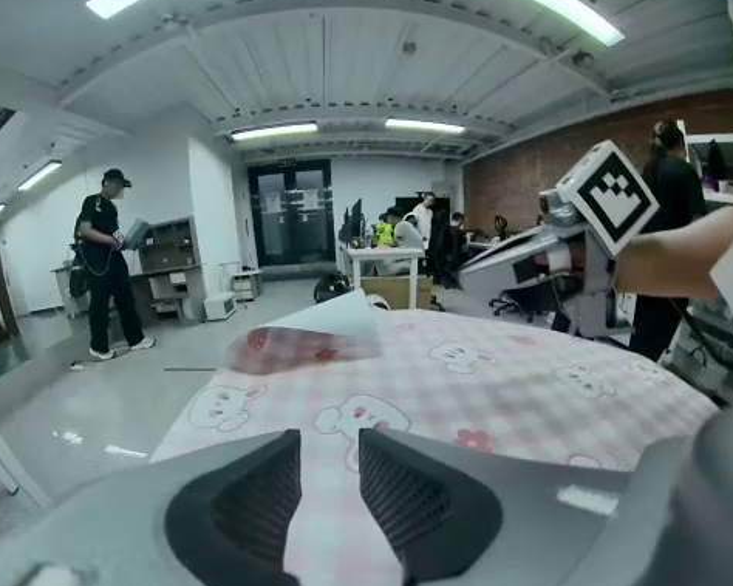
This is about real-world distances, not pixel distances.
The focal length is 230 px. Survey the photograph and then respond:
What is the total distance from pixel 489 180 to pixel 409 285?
3857 mm

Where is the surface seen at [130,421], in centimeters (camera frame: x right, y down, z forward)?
(-135.3, 73.7, 81.5)

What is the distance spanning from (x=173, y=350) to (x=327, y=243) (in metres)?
3.903

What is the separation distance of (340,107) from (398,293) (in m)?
2.945

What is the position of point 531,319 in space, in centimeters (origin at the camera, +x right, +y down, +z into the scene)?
(189.8, 26.2, 247.9)

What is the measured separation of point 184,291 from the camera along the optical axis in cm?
225.7

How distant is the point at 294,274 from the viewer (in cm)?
510.7

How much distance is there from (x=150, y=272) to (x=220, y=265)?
969 mm

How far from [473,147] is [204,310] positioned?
5821 millimetres

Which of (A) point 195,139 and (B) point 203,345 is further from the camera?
(A) point 195,139

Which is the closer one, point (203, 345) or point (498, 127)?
point (203, 345)

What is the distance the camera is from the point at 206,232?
2640 millimetres

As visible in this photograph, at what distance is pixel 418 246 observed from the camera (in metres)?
2.811

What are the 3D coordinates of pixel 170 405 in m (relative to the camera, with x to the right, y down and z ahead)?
(-1.179, 0.684, 1.018)

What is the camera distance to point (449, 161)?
16.404 ft

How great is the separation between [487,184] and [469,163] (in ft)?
2.712

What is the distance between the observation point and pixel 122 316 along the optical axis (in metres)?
1.513

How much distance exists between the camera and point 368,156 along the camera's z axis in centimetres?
461.0

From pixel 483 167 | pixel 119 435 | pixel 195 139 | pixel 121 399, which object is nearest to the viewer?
pixel 119 435

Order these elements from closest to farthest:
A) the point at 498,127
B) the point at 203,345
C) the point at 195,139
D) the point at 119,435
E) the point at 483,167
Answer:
the point at 119,435
the point at 203,345
the point at 195,139
the point at 498,127
the point at 483,167

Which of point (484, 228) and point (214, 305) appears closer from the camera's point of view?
point (214, 305)

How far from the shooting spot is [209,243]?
270.0cm

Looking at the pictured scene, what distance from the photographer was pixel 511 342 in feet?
1.174
